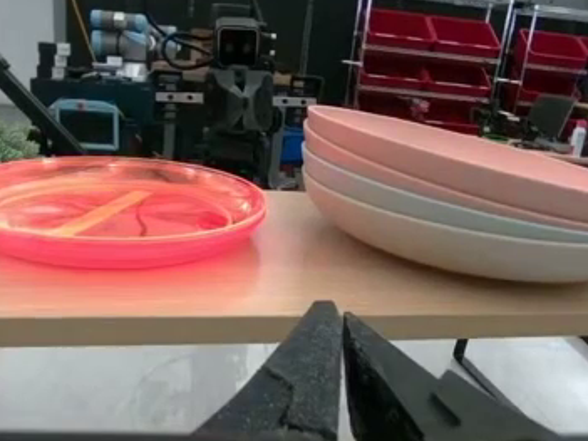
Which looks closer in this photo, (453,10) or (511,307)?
(511,307)

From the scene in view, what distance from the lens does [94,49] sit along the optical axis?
75.50 inches

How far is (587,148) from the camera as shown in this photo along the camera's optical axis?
3385mm

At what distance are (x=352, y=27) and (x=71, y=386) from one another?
2796 millimetres

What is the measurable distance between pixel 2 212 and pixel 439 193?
214 mm

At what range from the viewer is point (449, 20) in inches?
113.00

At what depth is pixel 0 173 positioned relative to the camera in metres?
0.296

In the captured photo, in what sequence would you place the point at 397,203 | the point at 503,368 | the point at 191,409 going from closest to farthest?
the point at 397,203, the point at 191,409, the point at 503,368

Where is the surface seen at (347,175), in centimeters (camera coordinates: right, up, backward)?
(2.5, 2.1, -25.8)

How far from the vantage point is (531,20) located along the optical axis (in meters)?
3.200

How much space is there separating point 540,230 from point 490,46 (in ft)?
9.734

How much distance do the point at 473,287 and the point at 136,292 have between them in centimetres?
15.4

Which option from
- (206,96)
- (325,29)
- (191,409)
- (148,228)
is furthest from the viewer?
(325,29)

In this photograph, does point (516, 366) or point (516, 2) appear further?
point (516, 2)

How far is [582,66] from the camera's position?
3.122 meters

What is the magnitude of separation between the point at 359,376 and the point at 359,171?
0.177 meters

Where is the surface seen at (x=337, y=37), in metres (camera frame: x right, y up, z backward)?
(0.228, 0.964, -2.883)

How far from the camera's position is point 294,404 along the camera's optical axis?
0.065m

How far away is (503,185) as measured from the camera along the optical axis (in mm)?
220

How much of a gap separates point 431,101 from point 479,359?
2626 millimetres

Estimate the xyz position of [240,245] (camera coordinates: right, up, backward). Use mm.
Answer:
(-27, -13, -275)

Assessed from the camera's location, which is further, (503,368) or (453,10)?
(453,10)

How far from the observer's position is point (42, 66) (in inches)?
73.14
